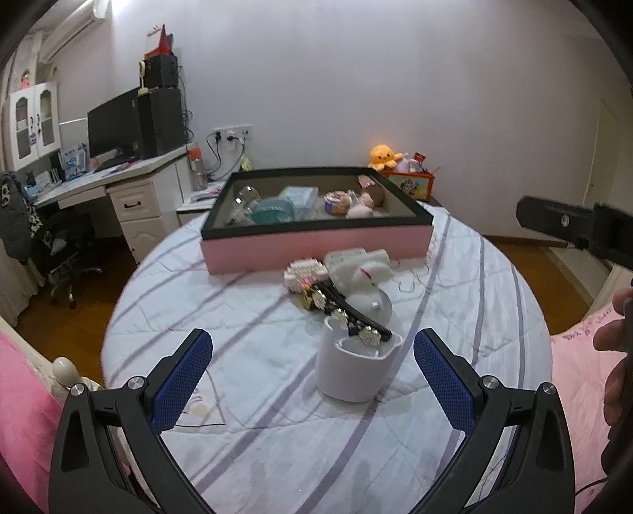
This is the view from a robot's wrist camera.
Operator: What depth does the camera see the surface at (438, 383) at? Give it in millimetres. Format: JSON
Robot: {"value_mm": 79}
Operator: The tray at (316, 245) closer than the surface at (322, 92)? Format: JSON
Robot: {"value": true}
Operator: What's the depth to the table at (245, 316)? Give it in millimetres. Format: JSON
Robot: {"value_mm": 222}
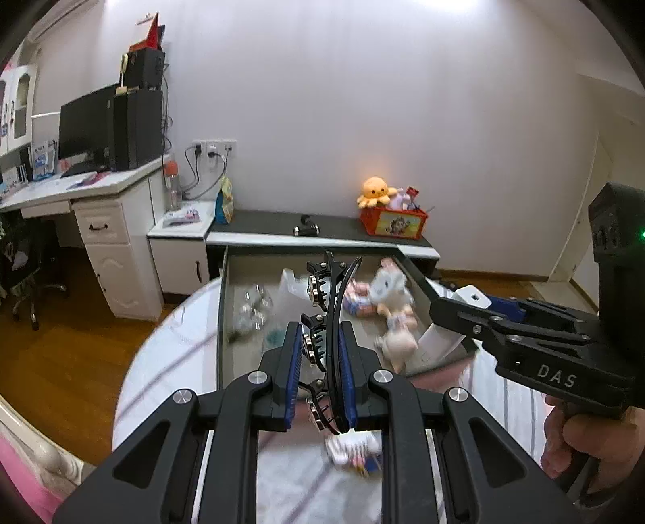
Operator: What depth does the camera see the pink box at (221, 323) at? Give it in millimetres. Format: JSON
Robot: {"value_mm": 237}
Operator: The surface at (284, 317) closer than the surface at (438, 320)? Format: JSON
Robot: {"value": false}
Operator: What's the depth to the surface at (323, 171)? Give it in millimetres. Format: JSON
Robot: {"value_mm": 1280}
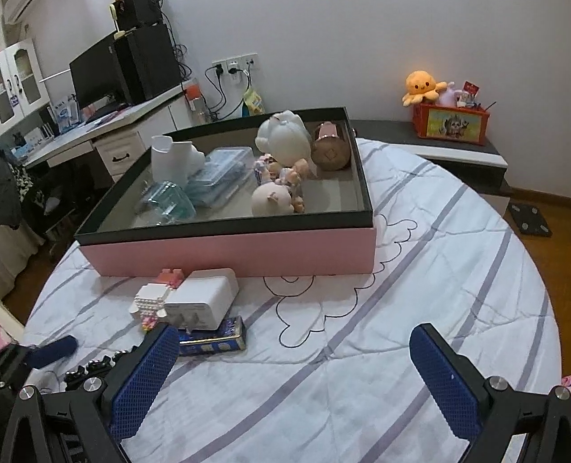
Operator: What depth does the camera see the monitor at (97, 75) at? Give it in millimetres. Format: JSON
Robot: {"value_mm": 1139}
Operator: The orange plush at (423, 84) closer than the table at (387, 322)? Format: JSON
Robot: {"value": false}
Operator: What's the depth to the charger at (204, 297)? Give it in millimetres. Format: JSON
Robot: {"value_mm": 174}
